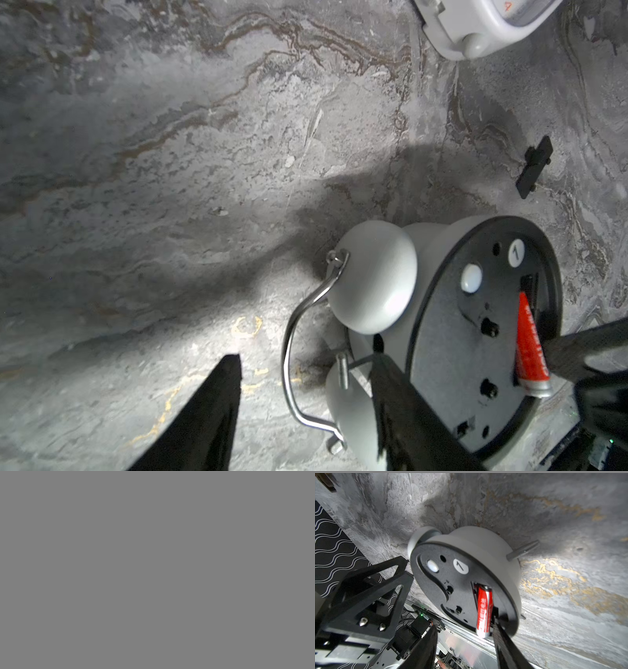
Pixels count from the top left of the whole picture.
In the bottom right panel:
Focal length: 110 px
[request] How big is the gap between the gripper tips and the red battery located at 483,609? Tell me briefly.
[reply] 2.3 cm.
